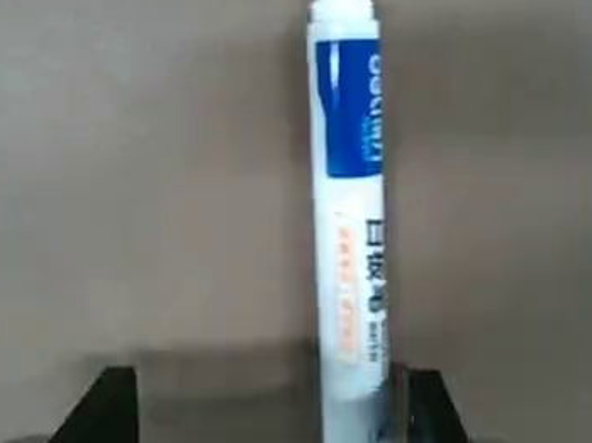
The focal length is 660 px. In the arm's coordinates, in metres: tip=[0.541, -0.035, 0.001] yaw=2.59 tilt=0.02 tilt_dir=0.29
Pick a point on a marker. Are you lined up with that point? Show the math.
Marker: at (350, 204)
Going straight down, the gripper lands at: (275, 394)
Error right in the image ~ 0.017 m
Error up in the image ~ 0.049 m
Image right, in the arm's axes = (cos(yaw), sin(yaw)) = (cos(2.59), sin(2.59)) = (-0.852, 0.524)
Image up, in the arm's axes = (-sin(yaw), cos(yaw)) = (-0.524, -0.852)
Move = error right * image right + error up * image up = 0.017 * (-0.852, 0.524) + 0.049 * (-0.524, -0.852) = (-0.040, -0.033) m
Target = tip + move = (0.541, -0.035) + (-0.040, -0.033) = (0.501, -0.068) m
Distance to move = sqrt((-0.040)**2 + (-0.033)**2) = 0.052 m
Lined up (within 0.02 m)? 0.052 >= 0.02, so no
